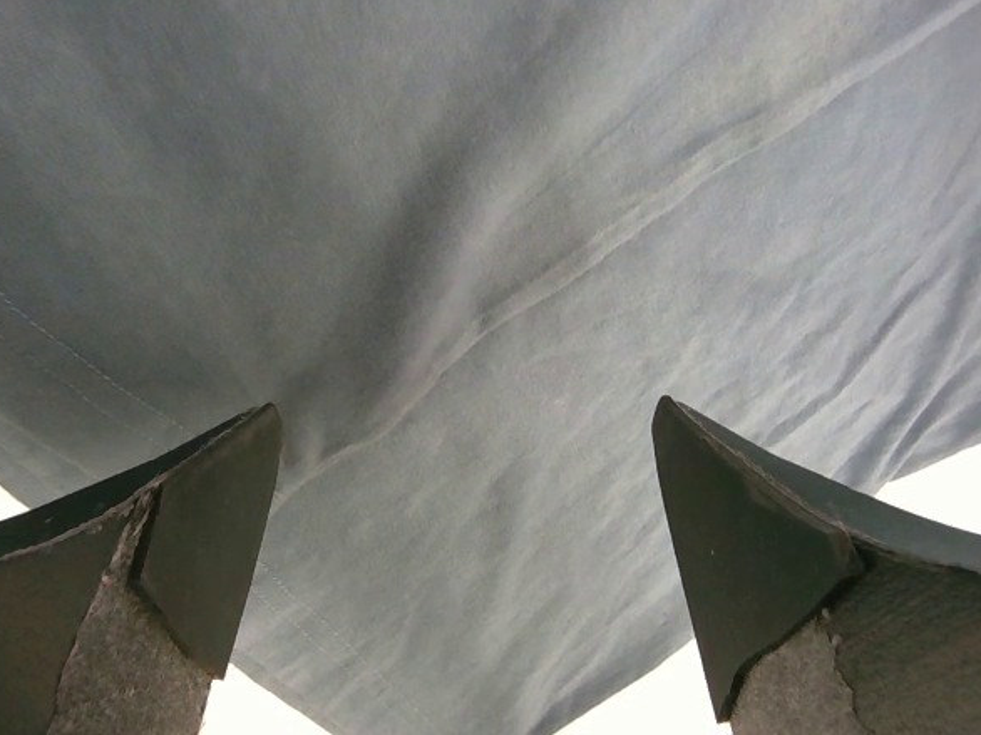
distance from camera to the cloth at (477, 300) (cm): 18
